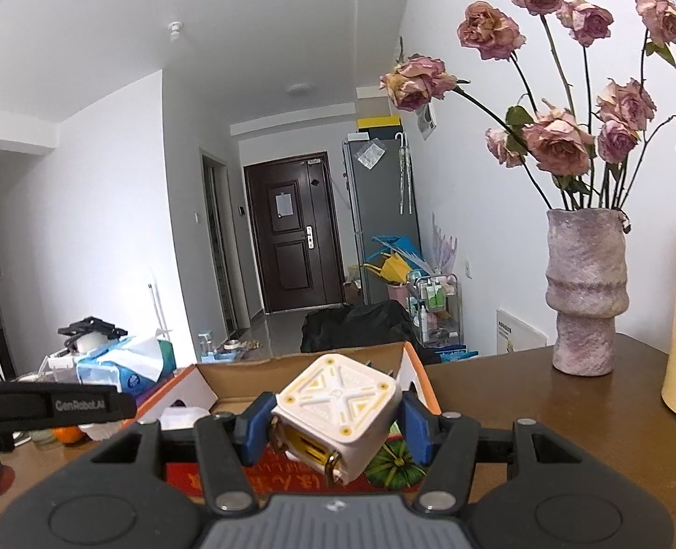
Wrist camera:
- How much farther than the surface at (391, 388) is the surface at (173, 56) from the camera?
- 2.12 m.
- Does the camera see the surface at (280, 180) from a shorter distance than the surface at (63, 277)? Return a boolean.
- False
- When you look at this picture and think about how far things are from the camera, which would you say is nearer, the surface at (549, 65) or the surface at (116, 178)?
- The surface at (549, 65).
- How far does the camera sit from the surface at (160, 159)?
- 2.48 m.
